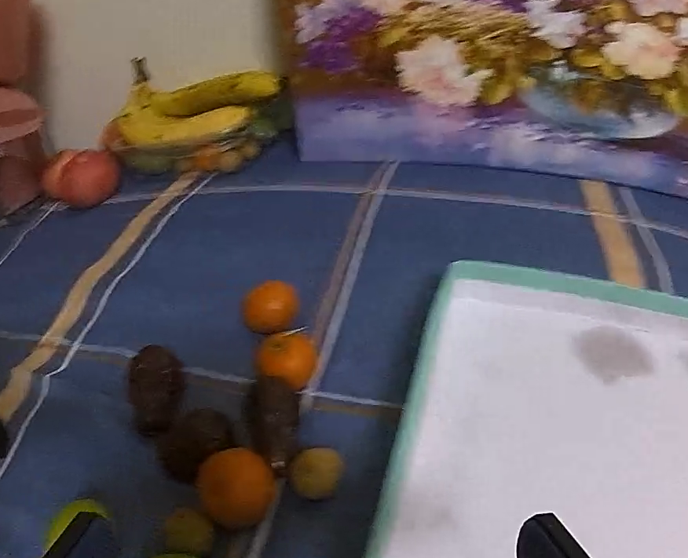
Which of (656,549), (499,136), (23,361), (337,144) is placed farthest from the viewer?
(337,144)

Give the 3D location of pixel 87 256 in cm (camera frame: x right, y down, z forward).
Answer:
(-24.8, -3.2, 42.5)

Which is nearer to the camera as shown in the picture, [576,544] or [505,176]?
[576,544]

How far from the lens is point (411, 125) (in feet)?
1.498

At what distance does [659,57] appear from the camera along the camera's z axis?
0.347 meters

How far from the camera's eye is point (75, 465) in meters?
0.245

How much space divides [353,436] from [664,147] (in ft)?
1.329

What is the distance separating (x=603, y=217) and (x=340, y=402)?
280 mm

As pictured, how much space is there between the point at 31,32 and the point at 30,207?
0.914 ft

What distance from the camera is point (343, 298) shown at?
1.069 feet

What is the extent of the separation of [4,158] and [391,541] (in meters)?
0.571

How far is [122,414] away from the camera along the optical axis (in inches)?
10.68

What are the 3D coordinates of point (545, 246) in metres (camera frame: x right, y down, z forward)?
(0.151, -0.030, 0.342)

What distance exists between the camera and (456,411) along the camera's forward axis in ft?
0.807

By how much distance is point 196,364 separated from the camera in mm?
297

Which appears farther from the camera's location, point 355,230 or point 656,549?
point 355,230

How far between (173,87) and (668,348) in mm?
599

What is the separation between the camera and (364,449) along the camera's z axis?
0.780 ft

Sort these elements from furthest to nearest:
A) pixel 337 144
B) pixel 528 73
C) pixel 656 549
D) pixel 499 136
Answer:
pixel 337 144
pixel 499 136
pixel 528 73
pixel 656 549

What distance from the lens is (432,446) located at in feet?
0.759

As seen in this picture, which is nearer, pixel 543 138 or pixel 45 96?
pixel 543 138

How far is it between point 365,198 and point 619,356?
0.247 meters

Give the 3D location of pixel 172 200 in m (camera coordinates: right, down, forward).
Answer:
(-0.176, -0.087, 0.479)
